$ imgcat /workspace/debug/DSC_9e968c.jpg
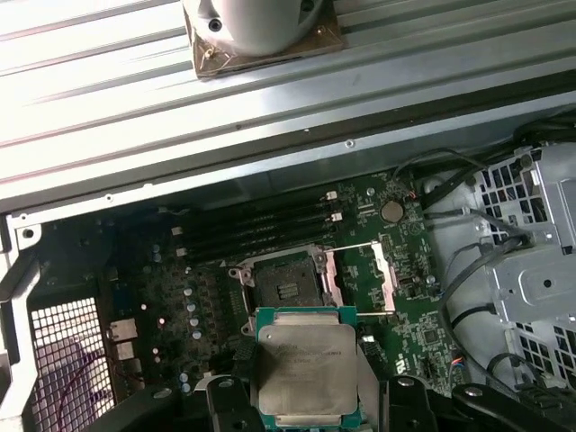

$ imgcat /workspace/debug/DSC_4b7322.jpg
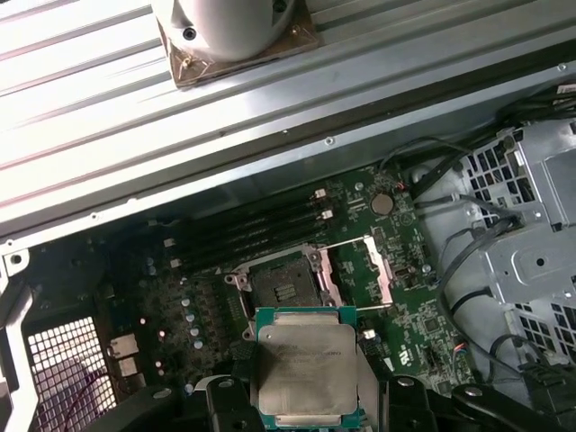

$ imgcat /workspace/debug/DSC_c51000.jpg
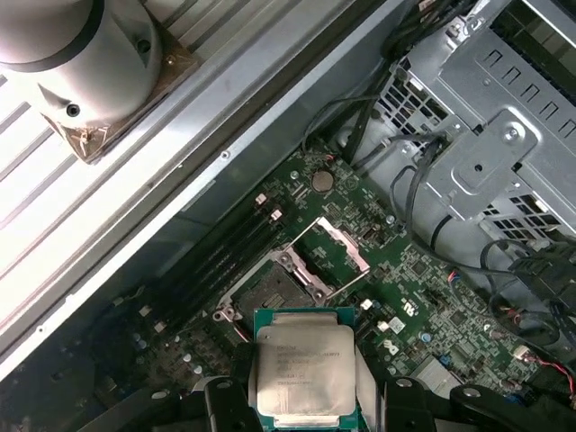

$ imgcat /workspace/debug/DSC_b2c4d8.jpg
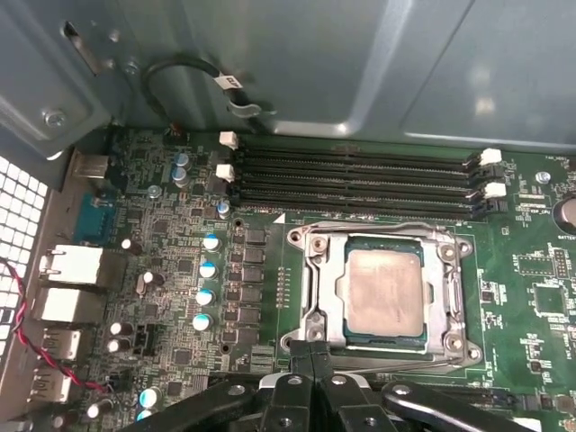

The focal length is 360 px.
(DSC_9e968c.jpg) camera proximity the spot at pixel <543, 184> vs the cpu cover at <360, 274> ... the spot at pixel <543, 184>
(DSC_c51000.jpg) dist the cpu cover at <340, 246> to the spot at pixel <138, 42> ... 0.28 m
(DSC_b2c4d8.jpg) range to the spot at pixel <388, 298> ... 0.18 m
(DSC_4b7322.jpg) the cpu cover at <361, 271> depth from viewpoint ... 0.34 m
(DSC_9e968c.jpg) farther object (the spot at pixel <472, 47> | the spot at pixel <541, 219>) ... the spot at pixel <472, 47>
